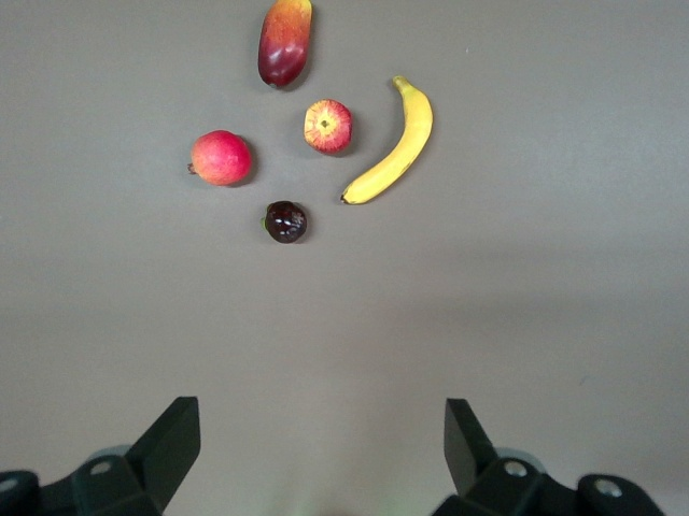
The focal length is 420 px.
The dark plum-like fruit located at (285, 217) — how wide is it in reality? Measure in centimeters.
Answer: My estimate is 6.1 centimeters.
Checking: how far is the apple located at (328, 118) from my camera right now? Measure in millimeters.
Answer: Close to 547 millimeters.
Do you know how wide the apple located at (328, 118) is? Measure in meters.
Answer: roughly 0.063 meters
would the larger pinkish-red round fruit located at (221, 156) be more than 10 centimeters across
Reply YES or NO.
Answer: NO
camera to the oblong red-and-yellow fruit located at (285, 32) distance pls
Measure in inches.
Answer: Somewhere near 21.4 inches.
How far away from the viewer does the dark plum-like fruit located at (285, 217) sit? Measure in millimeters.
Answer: Its depth is about 585 millimeters.
